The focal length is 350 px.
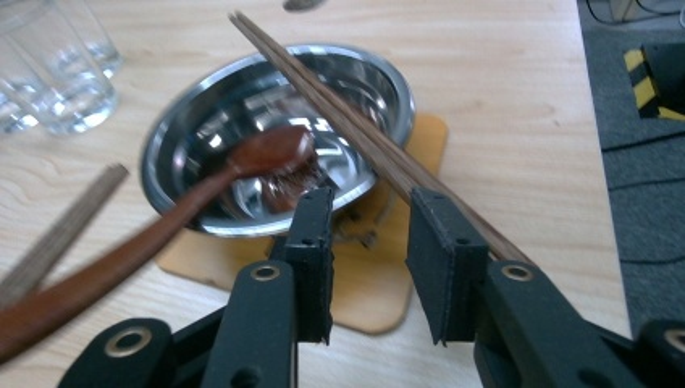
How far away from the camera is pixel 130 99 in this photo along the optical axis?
0.309m

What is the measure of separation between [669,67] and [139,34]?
1.368 metres

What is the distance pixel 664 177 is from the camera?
0.839 metres

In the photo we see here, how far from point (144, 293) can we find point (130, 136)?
0.147 metres

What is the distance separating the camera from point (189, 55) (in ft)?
1.115

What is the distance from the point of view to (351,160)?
0.206m

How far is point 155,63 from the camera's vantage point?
1.124ft

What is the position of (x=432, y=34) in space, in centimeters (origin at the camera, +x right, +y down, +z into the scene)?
(7.5, -13.1, 28.8)

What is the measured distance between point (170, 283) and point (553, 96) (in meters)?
0.251

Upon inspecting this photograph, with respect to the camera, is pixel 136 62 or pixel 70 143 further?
pixel 136 62

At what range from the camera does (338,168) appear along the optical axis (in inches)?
8.09

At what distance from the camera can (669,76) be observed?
3.303ft

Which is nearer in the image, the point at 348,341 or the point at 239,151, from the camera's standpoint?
the point at 348,341

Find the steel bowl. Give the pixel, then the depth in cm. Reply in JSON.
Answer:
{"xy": [372, 83], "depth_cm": 19.2}

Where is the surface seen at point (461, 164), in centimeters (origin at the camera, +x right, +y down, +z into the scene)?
(6.8, -1.7, 20.0)

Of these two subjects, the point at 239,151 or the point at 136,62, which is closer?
the point at 239,151

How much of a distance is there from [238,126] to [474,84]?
0.160 m

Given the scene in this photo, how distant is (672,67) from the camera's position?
1027mm
